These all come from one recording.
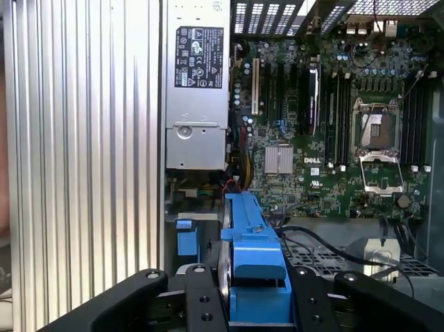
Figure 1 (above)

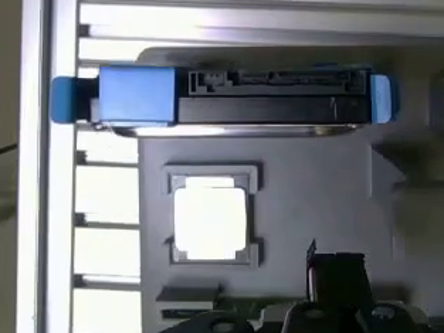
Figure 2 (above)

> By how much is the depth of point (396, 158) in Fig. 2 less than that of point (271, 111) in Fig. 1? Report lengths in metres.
0.112 m
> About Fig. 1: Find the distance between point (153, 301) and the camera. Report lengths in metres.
0.098 m
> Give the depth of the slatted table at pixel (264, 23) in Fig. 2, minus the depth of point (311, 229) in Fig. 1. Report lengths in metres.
-0.126 m
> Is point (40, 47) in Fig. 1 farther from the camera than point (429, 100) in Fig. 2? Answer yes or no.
yes
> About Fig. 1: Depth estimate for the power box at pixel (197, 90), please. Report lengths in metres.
0.294 m
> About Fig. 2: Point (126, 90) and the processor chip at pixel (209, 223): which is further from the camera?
the processor chip at pixel (209, 223)
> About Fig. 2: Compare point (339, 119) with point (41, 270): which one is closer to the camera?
point (339, 119)
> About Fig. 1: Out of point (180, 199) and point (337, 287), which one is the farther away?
point (180, 199)
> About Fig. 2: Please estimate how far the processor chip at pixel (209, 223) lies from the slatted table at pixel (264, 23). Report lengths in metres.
0.124 m
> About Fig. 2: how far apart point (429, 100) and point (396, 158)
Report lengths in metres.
0.040 m
